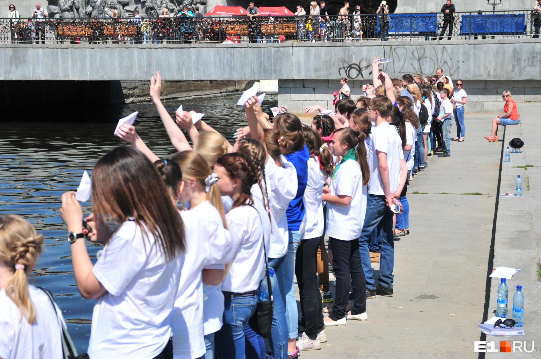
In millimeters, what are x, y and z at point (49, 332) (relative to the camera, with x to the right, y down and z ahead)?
(-916, 635, 4910)

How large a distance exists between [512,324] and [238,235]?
3.16m

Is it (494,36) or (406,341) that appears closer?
(406,341)

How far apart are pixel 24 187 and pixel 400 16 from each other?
28.3 m

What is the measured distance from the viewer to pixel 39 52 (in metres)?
52.3

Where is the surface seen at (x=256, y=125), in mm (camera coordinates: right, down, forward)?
(-95, -375, 8281)

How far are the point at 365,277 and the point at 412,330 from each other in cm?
103

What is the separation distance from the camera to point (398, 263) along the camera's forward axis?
1374 centimetres

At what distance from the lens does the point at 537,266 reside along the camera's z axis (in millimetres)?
11516

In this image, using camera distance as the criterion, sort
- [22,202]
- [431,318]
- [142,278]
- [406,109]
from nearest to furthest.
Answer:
[142,278] → [431,318] → [406,109] → [22,202]

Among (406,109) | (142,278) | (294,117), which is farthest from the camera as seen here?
(406,109)

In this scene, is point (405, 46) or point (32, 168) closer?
point (32, 168)

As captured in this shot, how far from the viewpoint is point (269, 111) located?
60.9m

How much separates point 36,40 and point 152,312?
161 feet

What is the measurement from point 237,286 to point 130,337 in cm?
174

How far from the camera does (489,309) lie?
31.8 ft

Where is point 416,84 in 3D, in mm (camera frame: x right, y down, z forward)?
(2624, -1705, 21344)

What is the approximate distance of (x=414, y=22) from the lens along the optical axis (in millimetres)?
50562

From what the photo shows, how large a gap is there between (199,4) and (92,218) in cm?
6283

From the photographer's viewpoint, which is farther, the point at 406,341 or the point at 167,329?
the point at 406,341

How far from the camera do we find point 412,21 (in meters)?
50.4

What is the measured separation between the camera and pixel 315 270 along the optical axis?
932 centimetres

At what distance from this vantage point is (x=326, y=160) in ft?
34.4
